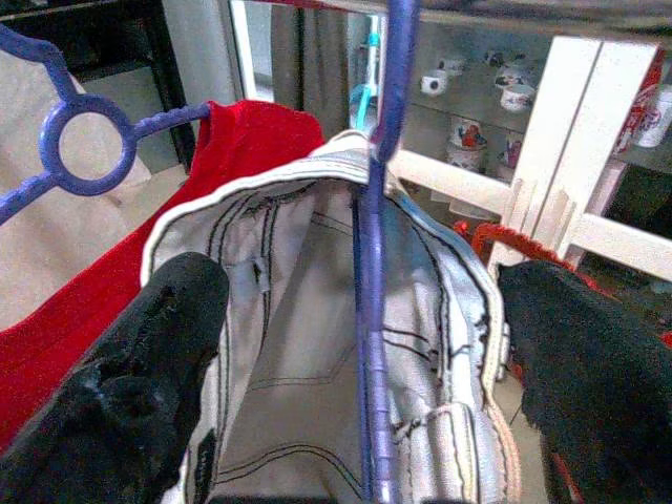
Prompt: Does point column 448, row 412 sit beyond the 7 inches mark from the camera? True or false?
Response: false

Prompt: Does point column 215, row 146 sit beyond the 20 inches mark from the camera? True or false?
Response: false

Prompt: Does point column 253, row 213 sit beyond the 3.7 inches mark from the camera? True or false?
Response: true

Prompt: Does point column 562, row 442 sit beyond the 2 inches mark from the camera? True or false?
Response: true

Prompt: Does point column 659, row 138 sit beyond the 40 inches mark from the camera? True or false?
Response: false

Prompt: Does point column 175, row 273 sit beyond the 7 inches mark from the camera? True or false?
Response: false

